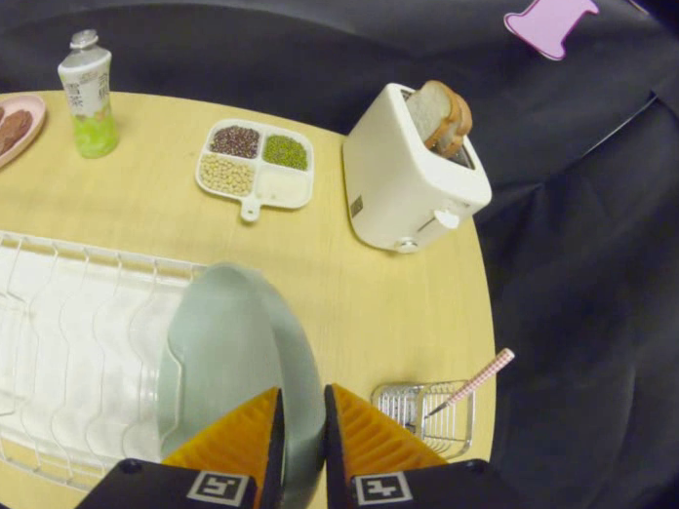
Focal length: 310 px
Which is closer to the camera if you compare point column 363, row 477 and point column 482, row 252?
(A) point column 363, row 477 (B) point column 482, row 252
A
How far does point column 389, row 432 lie from the point of view of this shot?
(A) 9.6 centimeters (B) 6.7 centimeters
A
What is the direct line distance between point column 391, row 389 and point column 508, row 410?
(A) 55.1 centimeters (B) 95.5 centimeters (C) 165.5 centimeters
A
Pick the farther one: point column 508, row 410 or point column 394, row 149.
(A) point column 394, row 149 (B) point column 508, row 410
B
Is point column 391, row 389 in excess of 80 centimeters from the lens?
(A) No (B) Yes
A
